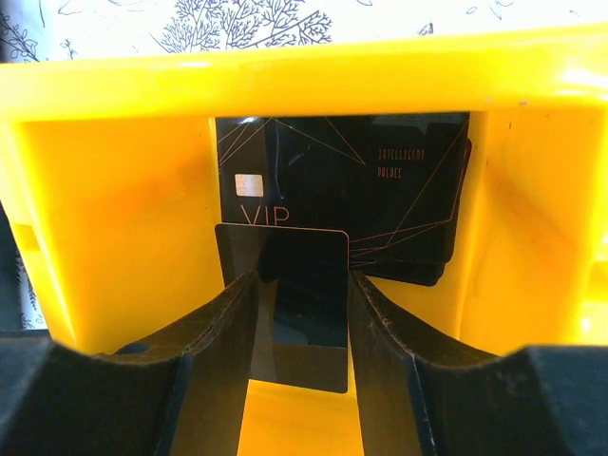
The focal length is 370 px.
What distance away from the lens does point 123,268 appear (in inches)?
4.33

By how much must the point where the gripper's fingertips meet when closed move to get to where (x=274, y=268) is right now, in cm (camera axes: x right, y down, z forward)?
(-1.1, -0.5, 0.3)

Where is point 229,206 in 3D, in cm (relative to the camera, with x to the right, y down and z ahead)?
(-3.0, -1.0, 14.7)

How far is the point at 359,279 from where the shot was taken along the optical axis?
0.444ft

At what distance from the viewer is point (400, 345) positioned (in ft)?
0.256

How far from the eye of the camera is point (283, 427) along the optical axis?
0.176 m

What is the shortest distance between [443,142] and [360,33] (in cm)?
4.5

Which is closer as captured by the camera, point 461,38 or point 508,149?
point 461,38

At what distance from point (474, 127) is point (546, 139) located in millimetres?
41

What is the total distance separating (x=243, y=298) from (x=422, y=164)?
71 mm

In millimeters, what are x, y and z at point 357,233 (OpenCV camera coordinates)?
(19, 0, 135)

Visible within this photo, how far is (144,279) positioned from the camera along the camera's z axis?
119 mm

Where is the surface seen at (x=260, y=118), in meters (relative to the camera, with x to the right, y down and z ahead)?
(-0.015, -0.040, 0.130)

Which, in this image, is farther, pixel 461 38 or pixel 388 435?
pixel 388 435

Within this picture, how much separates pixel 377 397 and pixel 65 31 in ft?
0.576

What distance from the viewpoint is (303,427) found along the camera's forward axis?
174 mm

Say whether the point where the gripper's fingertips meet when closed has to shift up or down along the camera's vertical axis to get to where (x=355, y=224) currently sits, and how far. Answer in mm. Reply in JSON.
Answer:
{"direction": "up", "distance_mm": 22}

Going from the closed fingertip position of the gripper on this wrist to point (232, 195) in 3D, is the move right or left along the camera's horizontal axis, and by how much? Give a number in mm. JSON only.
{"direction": "left", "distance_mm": 27}

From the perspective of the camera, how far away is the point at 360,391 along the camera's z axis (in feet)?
0.374

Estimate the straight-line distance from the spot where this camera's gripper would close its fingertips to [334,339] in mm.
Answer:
31

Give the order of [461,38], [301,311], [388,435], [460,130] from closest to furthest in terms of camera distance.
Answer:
[461,38] → [388,435] → [460,130] → [301,311]

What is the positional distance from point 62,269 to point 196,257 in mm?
54

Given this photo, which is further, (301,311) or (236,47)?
(301,311)

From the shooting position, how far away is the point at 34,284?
94 millimetres

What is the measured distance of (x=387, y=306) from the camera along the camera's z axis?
0.350 ft

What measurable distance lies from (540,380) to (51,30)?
0.195 m

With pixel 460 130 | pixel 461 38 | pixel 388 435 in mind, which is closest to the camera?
pixel 461 38
